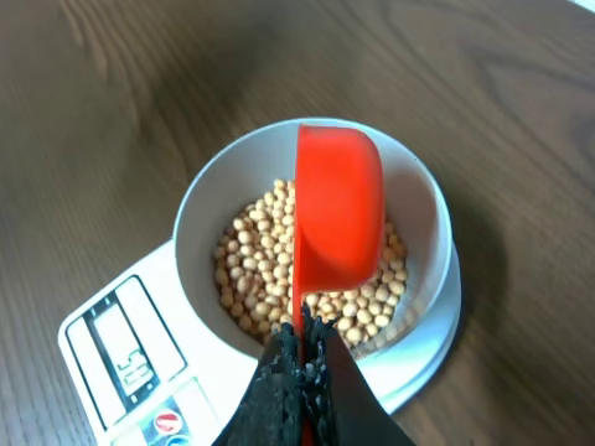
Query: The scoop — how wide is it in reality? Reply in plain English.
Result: A gripper closing on the scoop needs an opening of about 0.030 m.
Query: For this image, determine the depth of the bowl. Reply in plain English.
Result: The bowl sits 0.184 m from the camera.
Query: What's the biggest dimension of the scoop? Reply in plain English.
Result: At full length, the scoop measures close to 0.057 m.
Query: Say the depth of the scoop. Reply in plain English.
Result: The distance between the camera and the scoop comes out to 0.127 m.
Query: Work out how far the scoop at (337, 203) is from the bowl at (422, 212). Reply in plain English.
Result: The distance of the scoop from the bowl is about 0.073 m.
